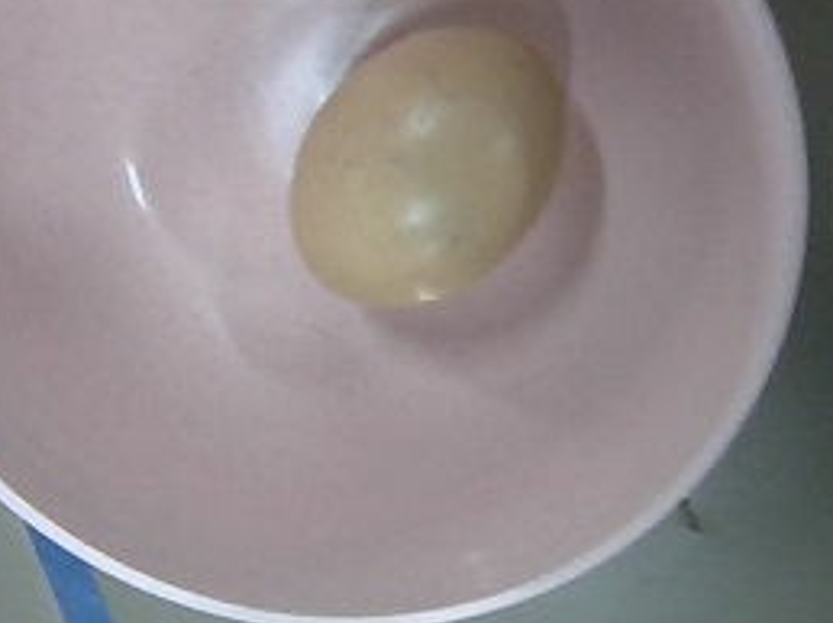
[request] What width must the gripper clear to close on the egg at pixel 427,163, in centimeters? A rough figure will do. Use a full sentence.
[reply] The true width of the egg at pixel 427,163 is 4 centimeters.
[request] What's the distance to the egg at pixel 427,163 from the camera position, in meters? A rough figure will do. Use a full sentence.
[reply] The egg at pixel 427,163 lies at roughly 0.25 meters from the camera.
